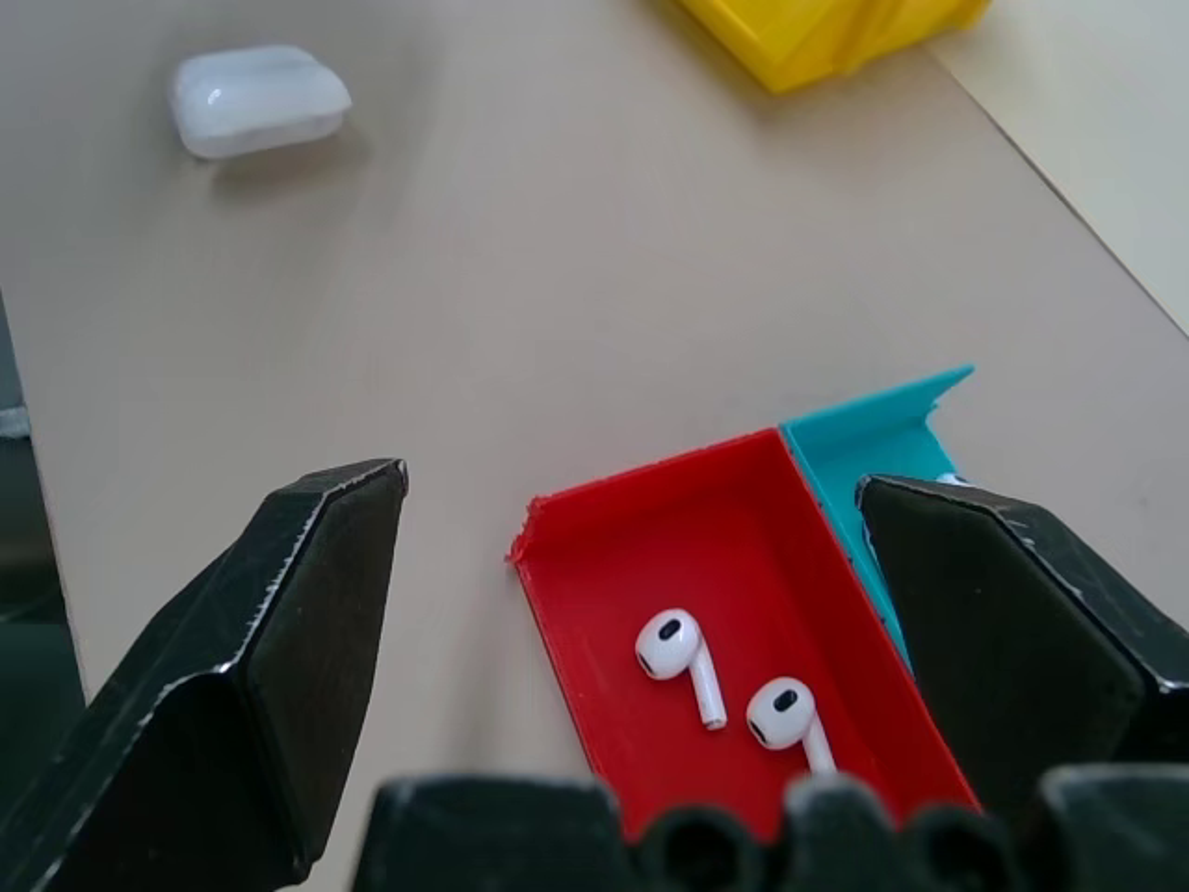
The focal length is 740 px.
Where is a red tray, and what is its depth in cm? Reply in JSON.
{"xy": [716, 530], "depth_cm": 20.6}
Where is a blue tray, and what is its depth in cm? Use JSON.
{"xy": [877, 432], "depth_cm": 22.6}
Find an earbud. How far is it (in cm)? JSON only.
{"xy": [783, 710], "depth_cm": 18.3}
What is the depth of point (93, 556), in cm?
17.5
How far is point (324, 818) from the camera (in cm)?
6.9
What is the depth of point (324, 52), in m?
0.263
